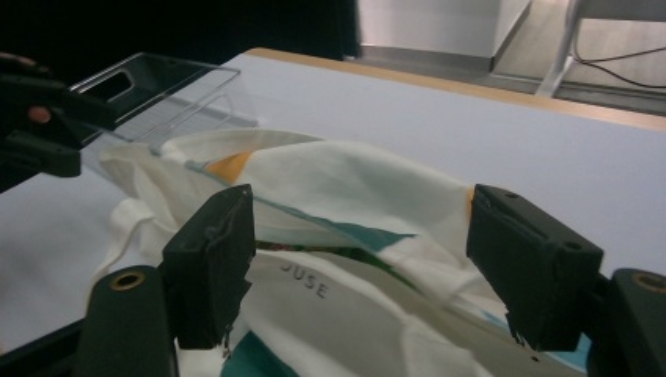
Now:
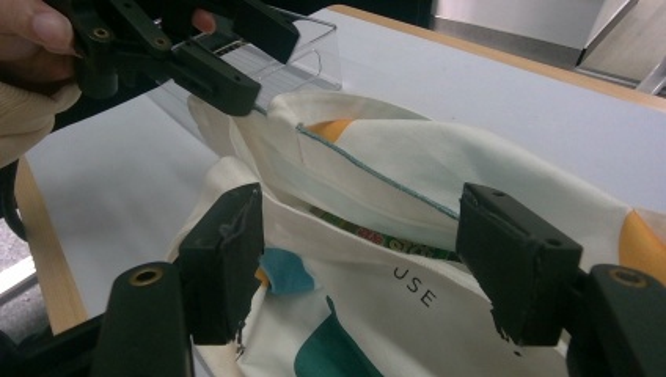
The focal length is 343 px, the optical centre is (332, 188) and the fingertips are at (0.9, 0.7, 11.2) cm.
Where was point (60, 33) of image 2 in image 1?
out of view
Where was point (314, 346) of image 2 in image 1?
[240, 357]
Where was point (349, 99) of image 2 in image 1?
[249, 134]
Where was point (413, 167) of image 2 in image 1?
[309, 183]
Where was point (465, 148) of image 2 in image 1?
[347, 159]
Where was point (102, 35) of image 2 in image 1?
out of view
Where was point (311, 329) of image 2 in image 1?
[235, 342]
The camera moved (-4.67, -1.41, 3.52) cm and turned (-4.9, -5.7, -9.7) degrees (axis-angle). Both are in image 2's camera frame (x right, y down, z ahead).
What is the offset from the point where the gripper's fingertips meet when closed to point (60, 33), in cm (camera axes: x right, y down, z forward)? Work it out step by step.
In image 1: out of view, so can't triangulate
Depth ≈ 17.2 cm
Right of the camera ≈ -13.8 cm
Down from the camera ≈ -7.8 cm
Offset = (right, down, depth) - fingertips = (-13.8, -7.8, 17.2) - (0.9, 0.7, 11.2) = (-14.7, -8.5, 6.0) cm
Between the fingers? no
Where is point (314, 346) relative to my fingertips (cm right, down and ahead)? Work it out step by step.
In image 1: (240, 357)
Lens distortion: small
Without the rotation = (240, 357) rotated by (4.9, 5.7, 9.7) degrees = (255, 305)
Parallax in x = 255 - 314 = -59 px
Pixels from centre = 255 - 332 = -77 px
Depth = (focal length × move right - pixels from centre × move ahead) / parallax = (343 × (-4.67) - (-77) × 3.52) / (-59) = (-1601.81 - (-271.04)) / (-59) = -1330.77 / (-59) = 22.6 cm
Right of the camera = (x - centre x) × depth / focal length = (314 - 332) × 22.6 / 343 = -1.2 cm
Down from the camera = (y - centre y) × depth / focal length = (346 - 188) × 22.6 / 343 = 10.4 cm
Offset = (right, down, depth) - fingertips = (-1.2, 10.4, 22.6) - (0.9, 0.7, 11.2) = (-2.1, 9.7, 11.4) cm
Between the fingers? no
